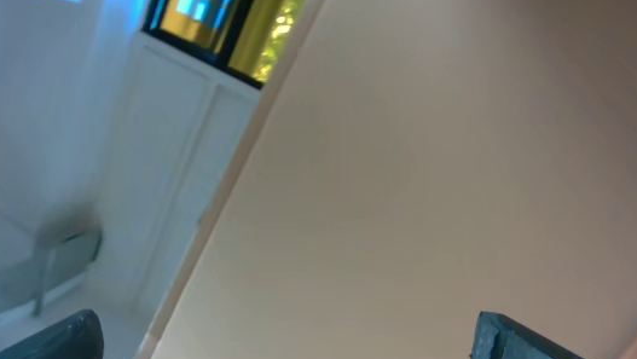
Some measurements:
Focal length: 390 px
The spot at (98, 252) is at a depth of 2593 millimeters.
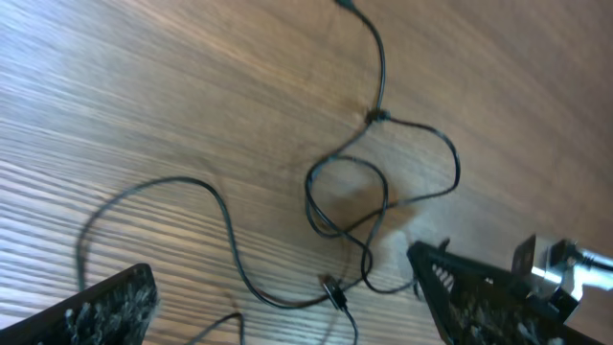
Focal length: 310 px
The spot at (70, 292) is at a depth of 223 millimeters.
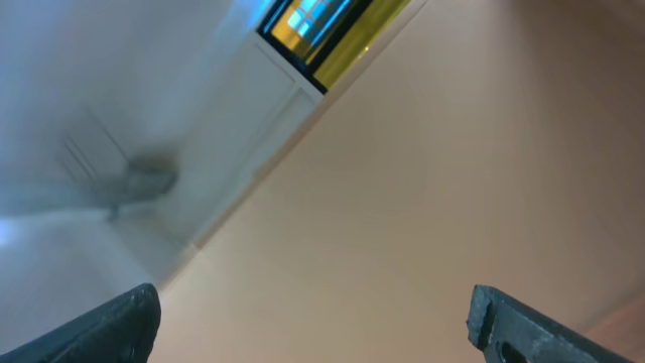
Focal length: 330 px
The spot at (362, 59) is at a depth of 805 millimeters.
